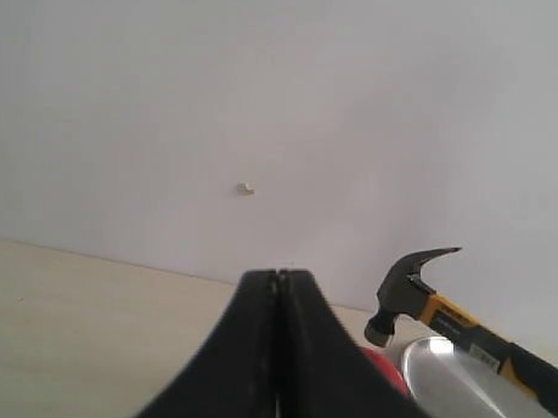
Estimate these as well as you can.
Operator: Determine whether point (283,60) or point (395,345) is closer to the camera.
a: point (395,345) b: point (283,60)
Robot: b
Operator: Distance from point (283,60) to point (22,185)?
a: 15.1 centimetres b: 31.5 centimetres c: 136.6 centimetres d: 65.6 centimetres
Robot: b
Operator: how about point (364,43), is it farther than 110 centimetres from the camera
a: No b: Yes
Robot: a
Operator: In this picture, how far from the camera is point (427,40)?
a: 64.7 centimetres b: 294.8 centimetres c: 629.1 centimetres d: 138.1 centimetres
Robot: a
Operator: Work out how far point (495,387) is from the camera's viewpoint.
a: 124.0 centimetres b: 72.0 centimetres
Robot: b
Operator: Need depth of point (22,185) from the camera.
a: 34.0 centimetres b: 17.7 centimetres c: 65.2 centimetres d: 9.2 centimetres
Robot: c
Operator: Give me the depth of point (176,35).
a: 246.7 centimetres b: 154.5 centimetres c: 60.6 centimetres d: 96.7 centimetres
Robot: c
Operator: How much is the distance from point (364,43) to point (427,40)?
a: 13.0 centimetres b: 3.9 centimetres c: 2.1 centimetres d: 7.1 centimetres
Robot: d
